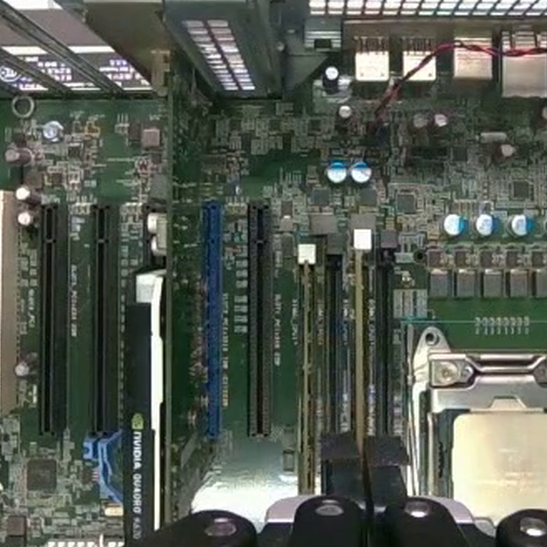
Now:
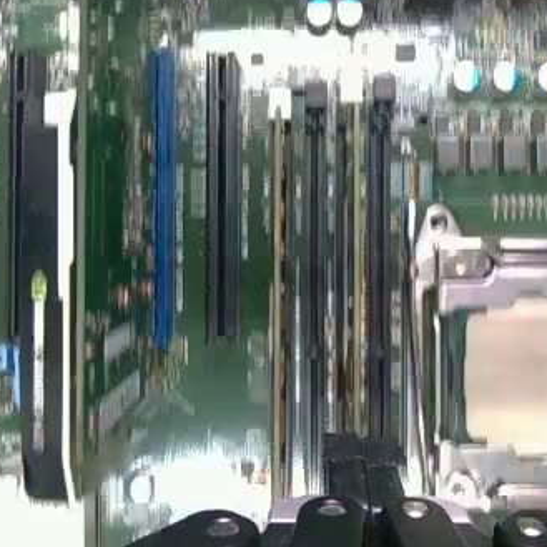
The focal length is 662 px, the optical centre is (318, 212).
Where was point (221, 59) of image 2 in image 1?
[260, 210]
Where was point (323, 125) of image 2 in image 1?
[340, 265]
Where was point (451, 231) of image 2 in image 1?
[442, 345]
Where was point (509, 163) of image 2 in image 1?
[488, 291]
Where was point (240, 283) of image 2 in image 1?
[273, 386]
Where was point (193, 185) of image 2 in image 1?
[236, 307]
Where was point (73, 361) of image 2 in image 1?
[162, 475]
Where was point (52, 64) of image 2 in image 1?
[123, 210]
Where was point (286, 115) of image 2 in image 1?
[312, 260]
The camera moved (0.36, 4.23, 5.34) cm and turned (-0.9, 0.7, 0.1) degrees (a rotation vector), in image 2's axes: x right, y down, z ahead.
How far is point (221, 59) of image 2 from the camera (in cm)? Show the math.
In image 1: (260, 210)
Lens distortion: small
Without the rotation = (260, 210) rotated by (0.9, -0.7, -0.1) degrees = (252, 200)
Shift in y = 200 − 59 = 141 px
Pixels from centre = 200 − 212 = -12 px
Depth = (focal length × move down − pixels from centre × move ahead) / shift = (662 × 4.23 − (-12) × 5.34) / 141 = (2800.26 − (-64.08)) / 141 = 2864.34 / 141 = 20.3 cm
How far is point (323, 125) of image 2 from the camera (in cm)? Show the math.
In image 1: (340, 265)
Lens distortion: small
Without the rotation = (340, 265) rotated by (0.9, -0.7, -0.1) degrees = (332, 254)
Shift in y = 254 − 125 = 129 px
Pixels from centre = 254 − 212 = 42 px
Depth = (focal length × move down − pixels from centre × move ahead) / shift = (662 × 4.23 − 42 × 5.34) / 129 = (2800.26 − 224.28) / 129 = 2575.98 / 129 = 20.0 cm
